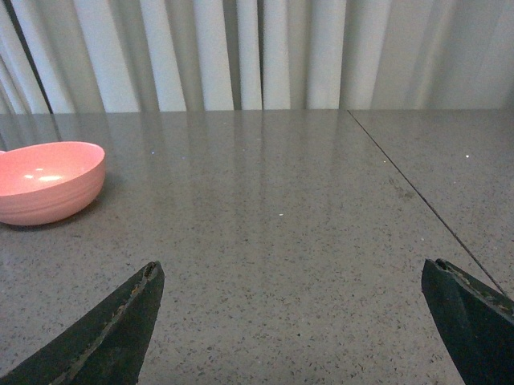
Sideways adjustment for the bowl at 49,190? Tell me briefly. Maybe 19.7 cm left.
fingertips to the bowl at 49,190, forward component along the tool axis only? Tell me briefly. Still 17.5 cm.
